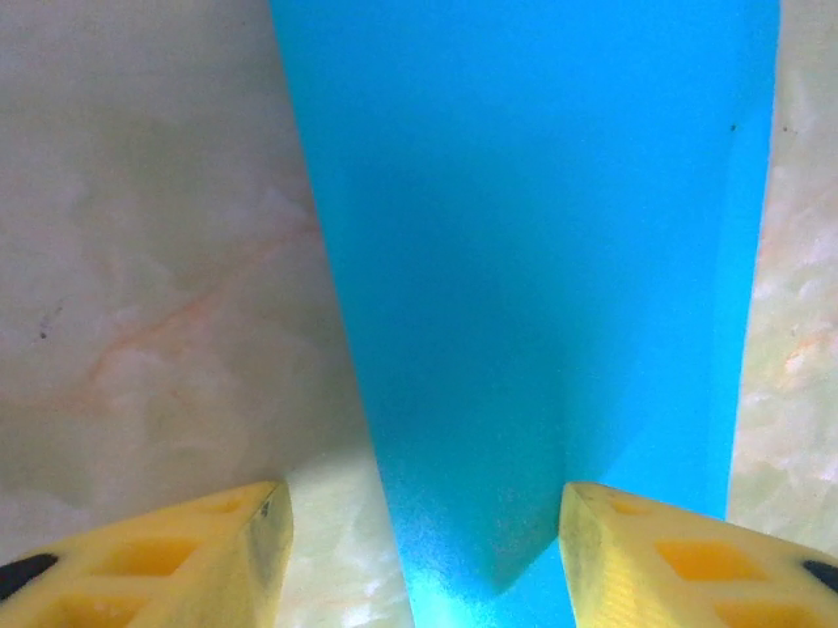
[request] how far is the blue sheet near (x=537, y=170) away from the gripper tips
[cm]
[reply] 5.9
